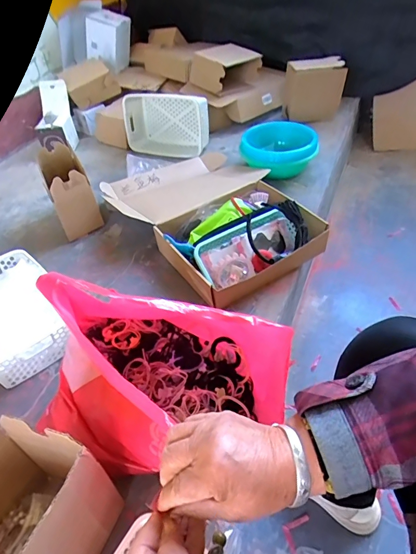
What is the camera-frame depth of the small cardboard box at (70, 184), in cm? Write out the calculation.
Edge pixels: (43, 129), (87, 234)
Real size across the view ≈ 32.6 cm
Size in pixels = √((87 − 43)² + (234 − 129)²) = 114 px
Focal length ≈ 380 px
Depth = focal length × real size ÷ size in pixels = 380 × 32.6 ÷ 114 = 108.7 cm
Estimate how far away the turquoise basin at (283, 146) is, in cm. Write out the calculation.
Edge pixels: (239, 148), (318, 148)
Real size across the view ≈ 25.6 cm
Size in pixels = 318 − 239 = 79 px
Depth = focal length × real size ÷ size in pixels = 380 × 25.6 ÷ 79 = 123.1 cm
